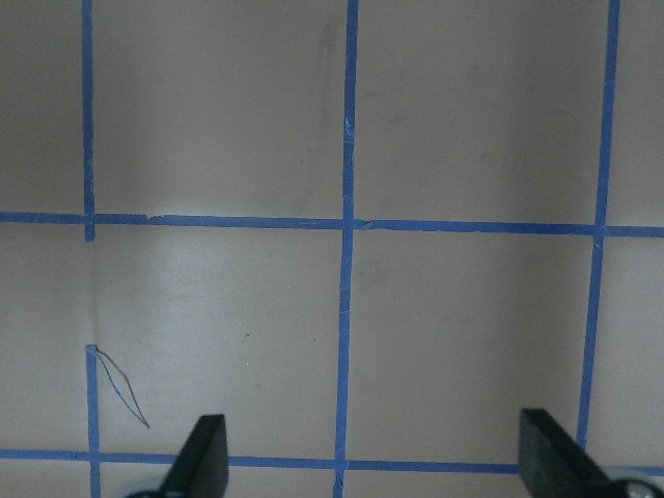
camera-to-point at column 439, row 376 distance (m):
0.474
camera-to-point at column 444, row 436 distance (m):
0.480
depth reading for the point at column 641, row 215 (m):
0.457
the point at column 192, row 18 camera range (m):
0.441
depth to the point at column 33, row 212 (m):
0.460
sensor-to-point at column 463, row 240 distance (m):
0.460
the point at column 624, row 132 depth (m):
0.449
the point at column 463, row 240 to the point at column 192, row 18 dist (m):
0.325
